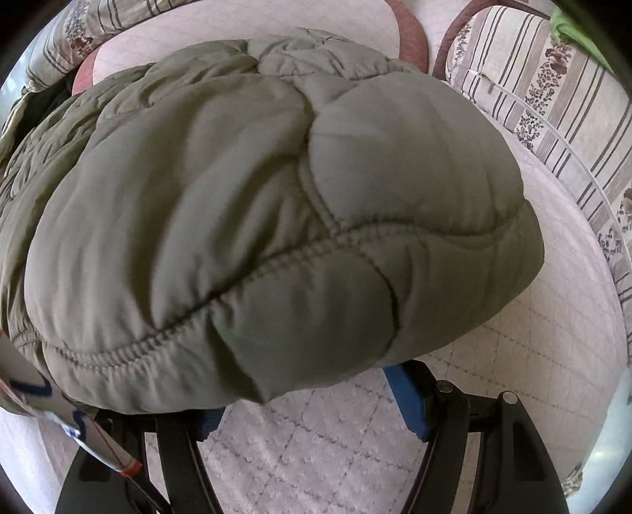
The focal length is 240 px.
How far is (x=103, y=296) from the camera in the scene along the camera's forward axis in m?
0.04

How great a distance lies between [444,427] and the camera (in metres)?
0.05

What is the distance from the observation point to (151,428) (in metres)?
0.06

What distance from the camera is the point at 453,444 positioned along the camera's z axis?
0.05m

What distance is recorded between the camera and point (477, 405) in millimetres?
64

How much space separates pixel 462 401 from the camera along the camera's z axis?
6.3 cm

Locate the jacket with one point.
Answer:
(276, 206)

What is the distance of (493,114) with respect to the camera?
1.041 feet
